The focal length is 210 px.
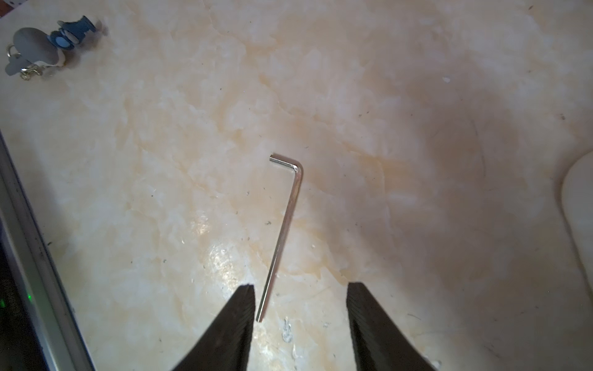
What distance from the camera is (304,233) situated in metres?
0.18

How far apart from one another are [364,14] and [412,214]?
0.608 ft

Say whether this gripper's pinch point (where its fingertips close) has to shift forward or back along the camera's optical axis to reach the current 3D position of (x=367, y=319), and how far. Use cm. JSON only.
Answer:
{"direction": "back", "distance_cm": 1.9}

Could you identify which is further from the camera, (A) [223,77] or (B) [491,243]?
(A) [223,77]

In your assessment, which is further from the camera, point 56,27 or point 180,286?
point 56,27

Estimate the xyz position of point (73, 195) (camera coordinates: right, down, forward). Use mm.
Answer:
(-216, 11, 200)

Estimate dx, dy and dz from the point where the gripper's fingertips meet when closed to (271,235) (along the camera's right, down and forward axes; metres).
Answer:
(-0.022, -0.009, 0.088)

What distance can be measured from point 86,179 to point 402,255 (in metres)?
0.30

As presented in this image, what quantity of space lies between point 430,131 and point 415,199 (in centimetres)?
5.9

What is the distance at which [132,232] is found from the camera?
19.2cm

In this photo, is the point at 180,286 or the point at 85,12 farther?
the point at 85,12

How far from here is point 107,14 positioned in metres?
0.22

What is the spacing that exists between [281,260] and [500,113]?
227 mm

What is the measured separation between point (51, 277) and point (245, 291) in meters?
0.23

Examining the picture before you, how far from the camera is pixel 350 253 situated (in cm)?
17.7

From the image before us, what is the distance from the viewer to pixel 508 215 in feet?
0.56

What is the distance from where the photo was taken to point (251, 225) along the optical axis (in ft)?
0.61

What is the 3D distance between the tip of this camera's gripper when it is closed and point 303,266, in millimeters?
84

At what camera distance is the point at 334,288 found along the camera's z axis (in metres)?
0.17

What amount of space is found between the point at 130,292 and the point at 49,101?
202 mm

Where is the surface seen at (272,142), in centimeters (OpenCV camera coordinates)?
(-2.2, -3.5, 19.3)

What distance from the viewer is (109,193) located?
0.649ft

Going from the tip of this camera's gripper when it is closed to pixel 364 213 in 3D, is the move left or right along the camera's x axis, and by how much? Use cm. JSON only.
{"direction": "right", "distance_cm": 5.9}

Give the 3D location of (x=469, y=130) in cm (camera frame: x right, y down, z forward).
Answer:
(15.3, -4.3, 18.3)

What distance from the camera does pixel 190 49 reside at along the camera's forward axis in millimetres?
212
